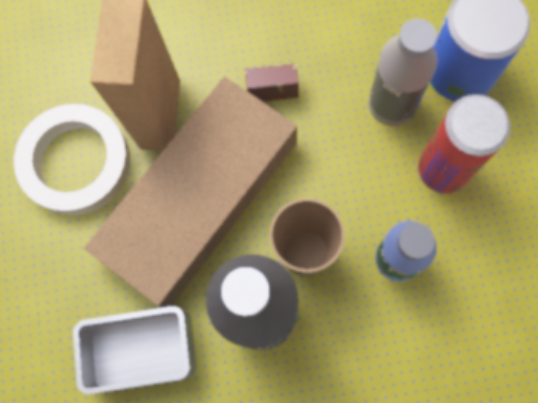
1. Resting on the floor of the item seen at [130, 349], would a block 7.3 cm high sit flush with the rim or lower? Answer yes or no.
No.
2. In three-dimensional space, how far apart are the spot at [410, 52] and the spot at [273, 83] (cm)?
15.8
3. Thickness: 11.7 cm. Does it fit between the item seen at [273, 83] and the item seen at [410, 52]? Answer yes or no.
No.
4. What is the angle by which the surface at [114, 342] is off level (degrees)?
0
